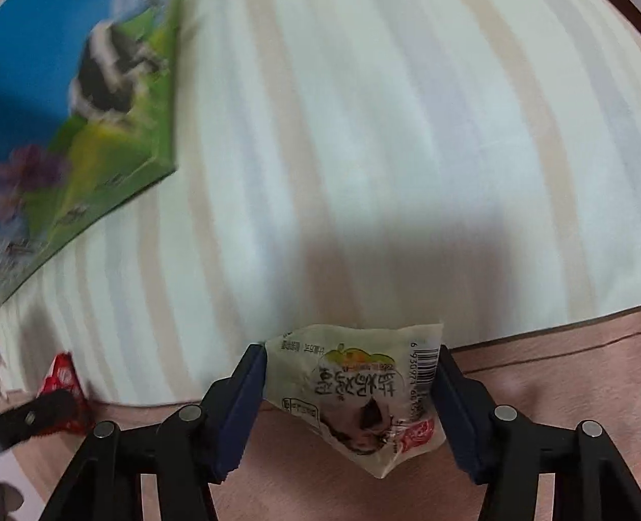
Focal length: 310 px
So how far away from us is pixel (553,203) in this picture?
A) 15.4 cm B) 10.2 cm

B

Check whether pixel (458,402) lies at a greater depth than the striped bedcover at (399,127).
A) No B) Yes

A

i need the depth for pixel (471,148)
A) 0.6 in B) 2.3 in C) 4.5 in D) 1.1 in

C

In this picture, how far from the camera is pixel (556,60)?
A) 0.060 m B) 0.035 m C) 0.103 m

C

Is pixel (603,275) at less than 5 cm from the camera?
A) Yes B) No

B

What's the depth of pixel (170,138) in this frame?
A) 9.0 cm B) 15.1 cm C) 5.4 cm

B

